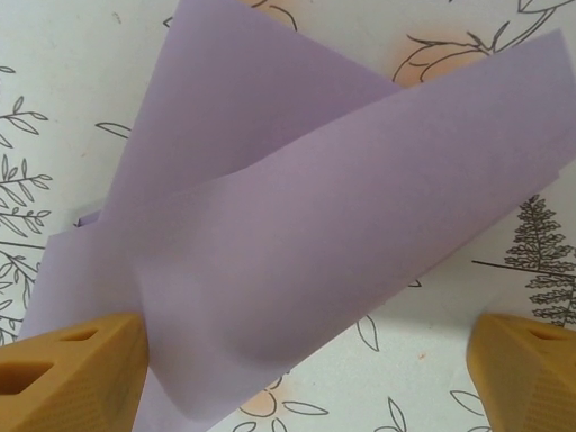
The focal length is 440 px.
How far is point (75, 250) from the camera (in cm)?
9.4
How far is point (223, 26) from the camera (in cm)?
7.7
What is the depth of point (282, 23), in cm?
7.7
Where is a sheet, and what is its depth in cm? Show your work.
Location: (321, 231)
Edges: (172, 21), (377, 306)
Size in pixels = sqrt((377 - 172)^2 + (306 - 21)^2) = 351 px
Physical size ≈ 6.5 cm
Depth = focal length * physical size / size in pixels = 440 * 6.5 / 351 = 8.1 cm
